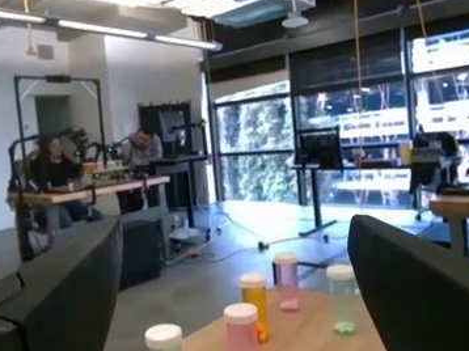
Operator: Given the gripper's current pointing direction, how far ahead of the fingertips is the pink bottle at (x=239, y=313)? No need to be exact.
Robot: 178 mm
Operator: Given the gripper's current pointing direction, how far ahead of the fingertips is the white cap at (x=163, y=335)? No need to be exact.
Robot: 146 mm
Operator: left/right distance from the fingertips to the pink bottle at (x=239, y=313)
No need to be exact.
Robot: right by 24 mm
